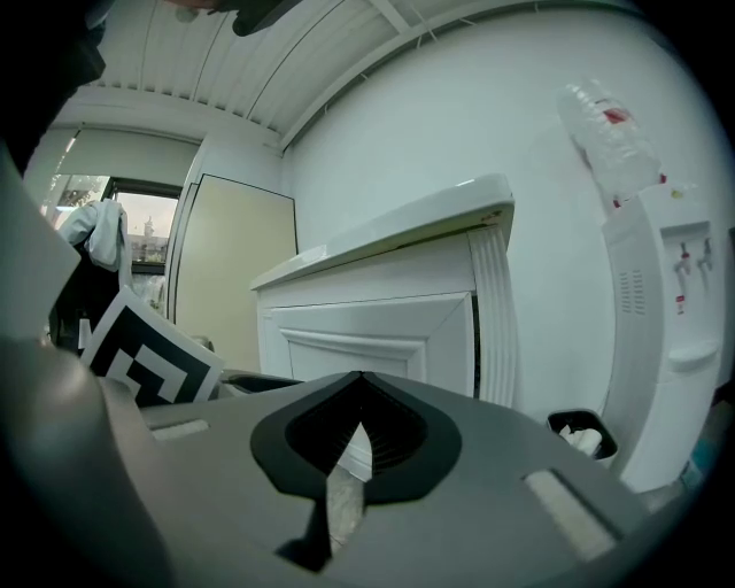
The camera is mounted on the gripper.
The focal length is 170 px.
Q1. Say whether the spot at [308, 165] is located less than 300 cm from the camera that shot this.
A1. yes

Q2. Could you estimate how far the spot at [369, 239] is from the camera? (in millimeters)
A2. 309 mm.

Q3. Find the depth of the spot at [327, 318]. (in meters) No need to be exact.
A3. 0.45 m, roughly.

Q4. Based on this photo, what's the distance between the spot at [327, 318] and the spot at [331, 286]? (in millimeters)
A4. It comes to 86 mm.

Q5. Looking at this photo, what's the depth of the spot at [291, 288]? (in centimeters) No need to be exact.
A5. Roughly 57 cm.

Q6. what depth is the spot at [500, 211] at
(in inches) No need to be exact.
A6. Looks like 7 in.

